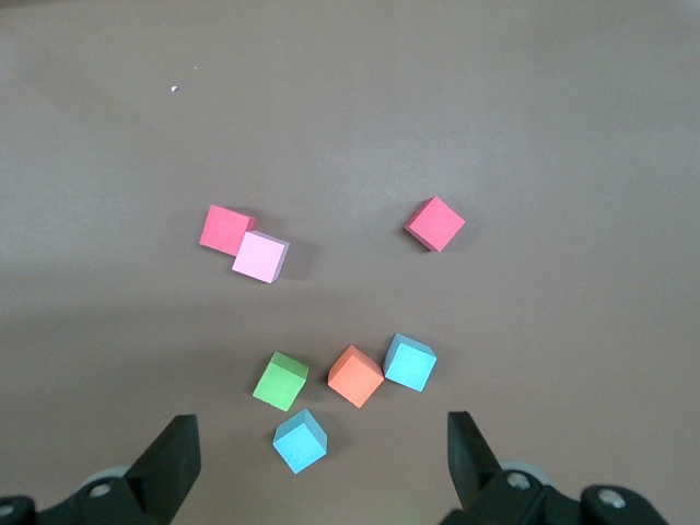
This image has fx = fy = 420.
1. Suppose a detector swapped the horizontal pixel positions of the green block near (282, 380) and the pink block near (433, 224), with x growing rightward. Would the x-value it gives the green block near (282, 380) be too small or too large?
too large
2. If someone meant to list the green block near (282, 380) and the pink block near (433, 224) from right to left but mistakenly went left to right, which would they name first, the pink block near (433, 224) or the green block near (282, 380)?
the green block
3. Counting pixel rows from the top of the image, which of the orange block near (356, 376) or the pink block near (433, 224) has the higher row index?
the orange block
